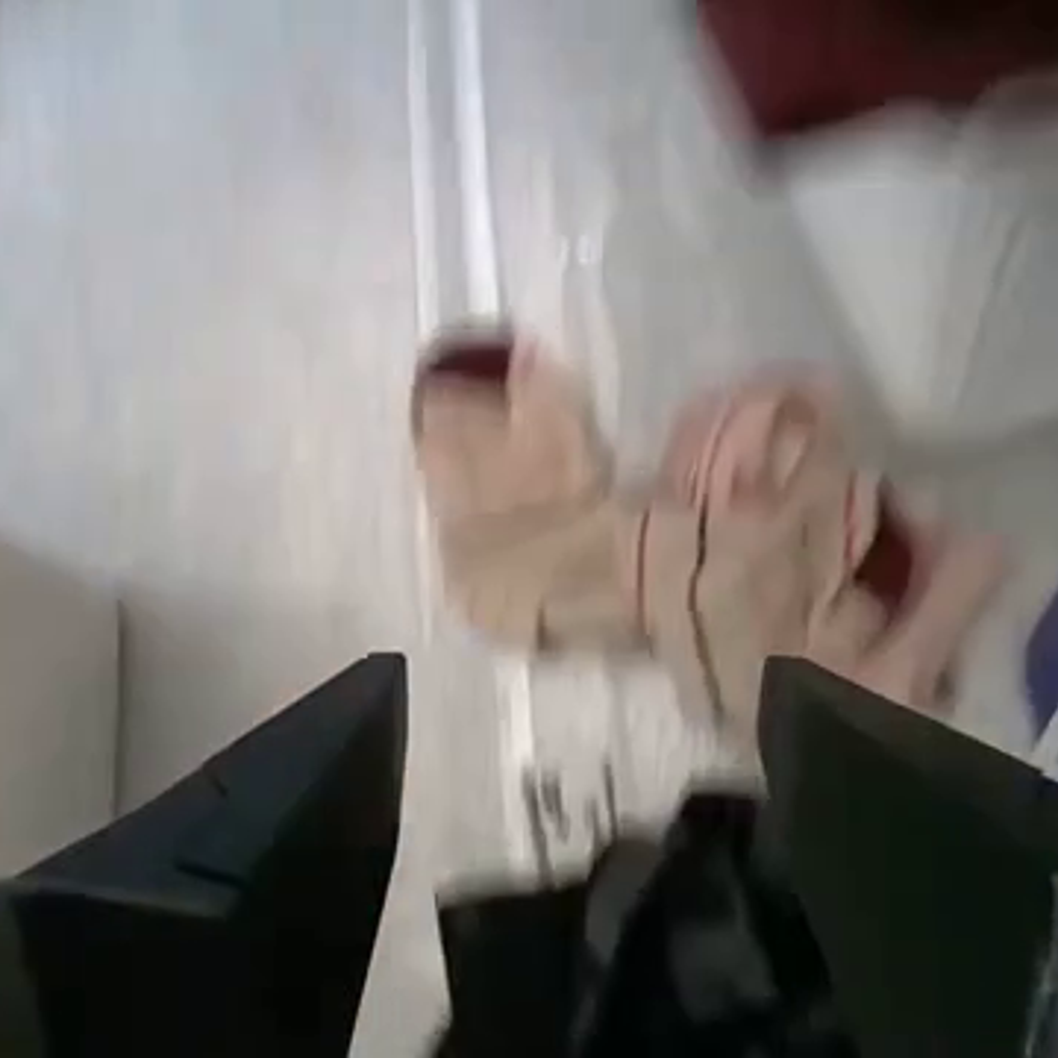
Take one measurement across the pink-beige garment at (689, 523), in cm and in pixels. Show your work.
Actual span ~ 22.4 cm
Endpoints: (414, 413), (962, 634)
Apparent span = sqrt((962 - 414)**2 + (634 - 413)**2) = 591 px
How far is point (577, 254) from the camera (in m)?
0.41
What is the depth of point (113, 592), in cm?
43.8
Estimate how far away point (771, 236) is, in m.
0.39
